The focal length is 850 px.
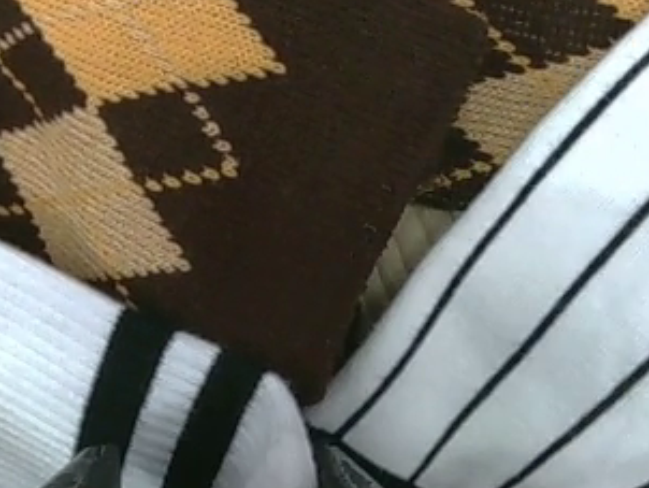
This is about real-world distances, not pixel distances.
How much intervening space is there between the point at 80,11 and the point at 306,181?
4.6 centimetres

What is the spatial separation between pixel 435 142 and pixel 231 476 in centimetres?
6.7

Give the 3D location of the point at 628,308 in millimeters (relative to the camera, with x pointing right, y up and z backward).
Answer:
(47, -11, -139)

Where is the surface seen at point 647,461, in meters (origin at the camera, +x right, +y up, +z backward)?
(0.053, -0.036, -0.142)

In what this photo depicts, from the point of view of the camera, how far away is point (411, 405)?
0.149 metres

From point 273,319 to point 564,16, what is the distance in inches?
2.73

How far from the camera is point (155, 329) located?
0.142 meters

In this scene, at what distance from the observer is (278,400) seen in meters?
0.143

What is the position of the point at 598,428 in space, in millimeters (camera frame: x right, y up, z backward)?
(45, -31, -143)

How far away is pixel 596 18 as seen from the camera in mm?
151

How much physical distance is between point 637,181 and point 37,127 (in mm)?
103

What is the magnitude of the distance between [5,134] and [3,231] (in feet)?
0.061

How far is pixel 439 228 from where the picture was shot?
0.513ft

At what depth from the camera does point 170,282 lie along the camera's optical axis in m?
0.144

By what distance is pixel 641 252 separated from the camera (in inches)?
5.44

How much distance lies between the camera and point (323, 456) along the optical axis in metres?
0.134

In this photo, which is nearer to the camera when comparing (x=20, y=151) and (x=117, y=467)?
(x=117, y=467)

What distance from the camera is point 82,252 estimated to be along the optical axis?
0.153m

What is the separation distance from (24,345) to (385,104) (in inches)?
2.92
